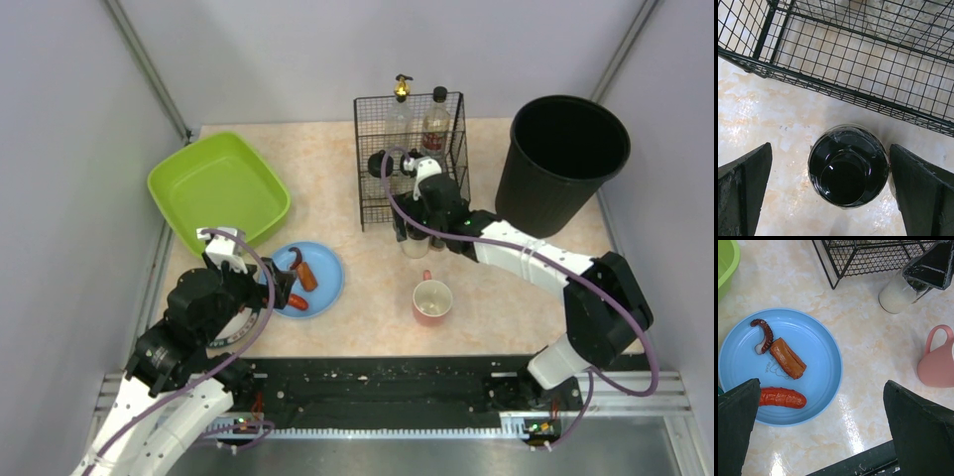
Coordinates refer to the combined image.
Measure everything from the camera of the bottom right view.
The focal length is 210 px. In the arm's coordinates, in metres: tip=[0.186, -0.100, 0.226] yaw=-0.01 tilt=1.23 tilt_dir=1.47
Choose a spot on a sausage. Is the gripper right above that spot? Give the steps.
Sausage: pixel (782, 397)
Going straight down, the gripper lands at: (787, 413)
Gap right in the image ≈ -0.011 m
Gap up in the image ≈ 0.022 m
Image right, in the arm's axes = (cos(yaw), sin(yaw)) = (cos(-0.01), sin(-0.01)) = (1.000, -0.010)
Image up, in the arm's axes = (-sin(yaw), cos(yaw)) = (0.010, 1.000)
Move = gap right × image right + gap up × image up = -0.011 × (1.000, -0.010) + 0.022 × (0.010, 1.000) = (-0.011, 0.022) m
New position = tip + move = (0.186, -0.100) + (-0.011, 0.022) = (0.175, -0.078) m
Distance to move = √((-0.011)² + 0.022²) = 0.025 m
Lined up (within 0.02 m)? 0.025 ≥ 0.02, so no
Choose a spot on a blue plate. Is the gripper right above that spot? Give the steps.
Blue plate: pixel (814, 333)
Going straight down, the gripper lands at: (787, 413)
Gap right in the image ≈ 0.041 m
Gap up in the image ≈ 0.142 m
Image right, in the arm's axes = (cos(yaw), sin(yaw)) = (cos(-0.01), sin(-0.01)) = (1.000, -0.010)
Image up, in the arm's axes = (-sin(yaw), cos(yaw)) = (0.010, 1.000)
Move = gap right × image right + gap up × image up = 0.041 × (1.000, -0.010) + 0.142 × (0.010, 1.000) = (0.042, 0.142) m
New position = tip + move = (0.186, -0.100) + (0.042, 0.142) = (0.228, 0.042) m
Distance to move = √(0.042² + 0.142²) = 0.148 m
Lined up (within 0.02 m)? 0.148 ≥ 0.02, so no
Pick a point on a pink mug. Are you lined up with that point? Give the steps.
Pink mug: pixel (942, 370)
Going straight down, the gripper lands at: (787, 413)
Gap right in the image ≈ 0.257 m
Gap up in the image ≈ 0.074 m
Image right, in the arm's axes = (cos(yaw), sin(yaw)) = (cos(-0.01), sin(-0.01)) = (1.000, -0.010)
Image up, in the arm's axes = (-sin(yaw), cos(yaw)) = (0.010, 1.000)
Move = gap right × image right + gap up × image up = 0.257 × (1.000, -0.010) + 0.074 × (0.010, 1.000) = (0.258, 0.071) m
New position = tip + move = (0.186, -0.100) + (0.258, 0.071) = (0.444, -0.029) m
Distance to move = √(0.258² + 0.071²) = 0.268 m
Lined up (within 0.02 m)? 0.268 ≥ 0.02, so no
